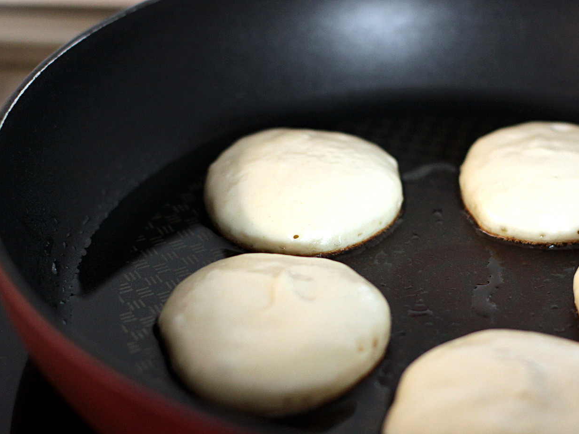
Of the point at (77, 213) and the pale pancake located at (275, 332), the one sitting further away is the point at (77, 213).
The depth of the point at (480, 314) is thirty-four centimetres.
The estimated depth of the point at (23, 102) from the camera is thirty-three centimetres.
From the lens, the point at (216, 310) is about thirty-one centimetres away.
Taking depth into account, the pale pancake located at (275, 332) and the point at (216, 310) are two centimetres apart.
